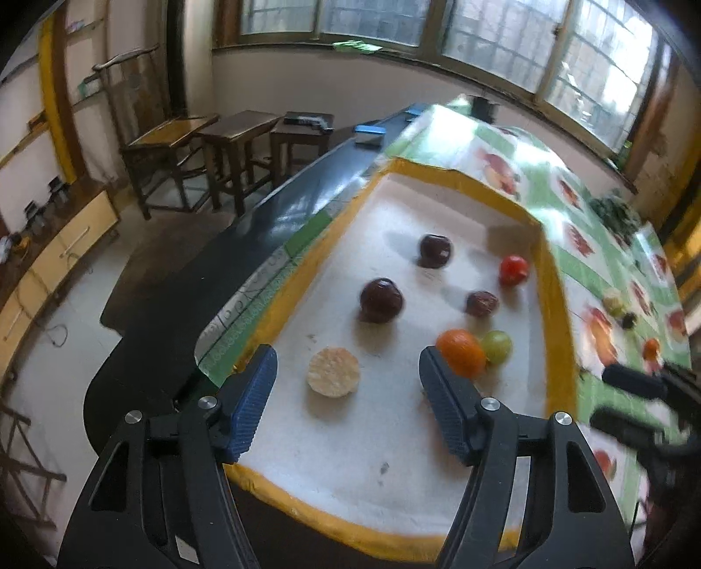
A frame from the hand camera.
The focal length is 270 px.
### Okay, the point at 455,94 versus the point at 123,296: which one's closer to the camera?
The point at 123,296

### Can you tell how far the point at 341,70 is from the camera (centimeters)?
110.8 cm

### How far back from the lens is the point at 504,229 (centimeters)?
26.2 cm

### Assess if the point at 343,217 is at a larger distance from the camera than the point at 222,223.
No

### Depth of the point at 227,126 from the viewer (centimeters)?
103.5 cm

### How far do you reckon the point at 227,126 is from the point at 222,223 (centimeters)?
75.3 cm

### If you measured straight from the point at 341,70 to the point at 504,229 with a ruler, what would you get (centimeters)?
139.5 cm

